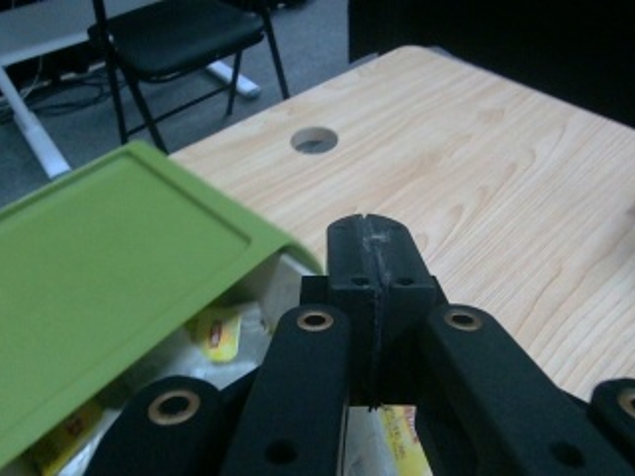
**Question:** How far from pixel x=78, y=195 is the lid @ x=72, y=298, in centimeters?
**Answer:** About 6.9 cm.

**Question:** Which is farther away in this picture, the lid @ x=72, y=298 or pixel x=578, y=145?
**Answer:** Pixel x=578, y=145.

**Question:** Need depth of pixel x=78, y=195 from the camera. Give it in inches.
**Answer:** About 8.6 in.

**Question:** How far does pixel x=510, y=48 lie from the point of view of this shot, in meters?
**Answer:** About 1.207 m.

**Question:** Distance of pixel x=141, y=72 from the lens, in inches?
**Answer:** About 39.3 in.

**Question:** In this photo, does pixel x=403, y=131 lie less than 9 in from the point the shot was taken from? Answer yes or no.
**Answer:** No.

